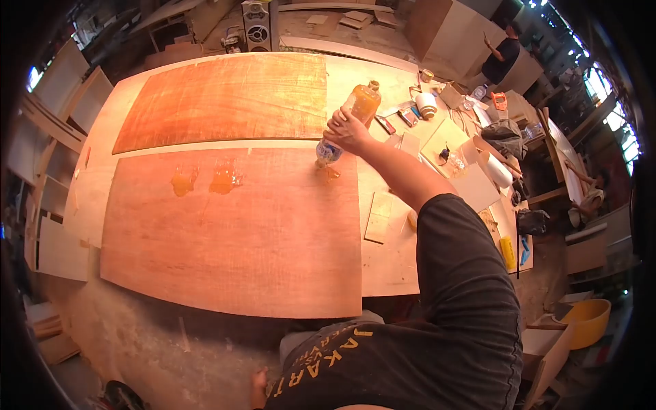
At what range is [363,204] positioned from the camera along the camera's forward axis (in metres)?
0.747

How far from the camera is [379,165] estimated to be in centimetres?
42.9

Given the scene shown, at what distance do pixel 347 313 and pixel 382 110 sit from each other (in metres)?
0.859

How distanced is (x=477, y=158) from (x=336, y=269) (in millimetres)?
817

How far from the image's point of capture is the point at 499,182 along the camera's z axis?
771 millimetres

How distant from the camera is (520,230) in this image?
77.5cm

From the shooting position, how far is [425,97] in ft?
2.929

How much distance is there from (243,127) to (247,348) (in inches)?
57.04

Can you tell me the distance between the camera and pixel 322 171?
751mm

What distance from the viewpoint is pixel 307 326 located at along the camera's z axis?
92.5cm

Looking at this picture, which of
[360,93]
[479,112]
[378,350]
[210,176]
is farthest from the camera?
[479,112]

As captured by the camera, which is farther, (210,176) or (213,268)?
(210,176)

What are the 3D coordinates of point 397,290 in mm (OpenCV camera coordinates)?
(264, 305, 694)

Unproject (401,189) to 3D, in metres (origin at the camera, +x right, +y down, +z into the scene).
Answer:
(0.138, -0.031, 0.366)

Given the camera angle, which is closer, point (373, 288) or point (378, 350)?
point (378, 350)

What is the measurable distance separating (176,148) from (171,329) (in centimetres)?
137.3

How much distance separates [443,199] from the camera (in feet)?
0.924

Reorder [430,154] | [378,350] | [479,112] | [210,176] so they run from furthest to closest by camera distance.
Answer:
[479,112]
[430,154]
[210,176]
[378,350]

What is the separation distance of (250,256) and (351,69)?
1.035 m

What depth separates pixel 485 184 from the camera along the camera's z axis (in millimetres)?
419

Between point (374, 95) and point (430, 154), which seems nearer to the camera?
point (374, 95)

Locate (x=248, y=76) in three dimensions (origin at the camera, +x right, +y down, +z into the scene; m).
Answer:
(-0.386, -0.657, 0.861)

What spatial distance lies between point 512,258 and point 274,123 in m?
1.252
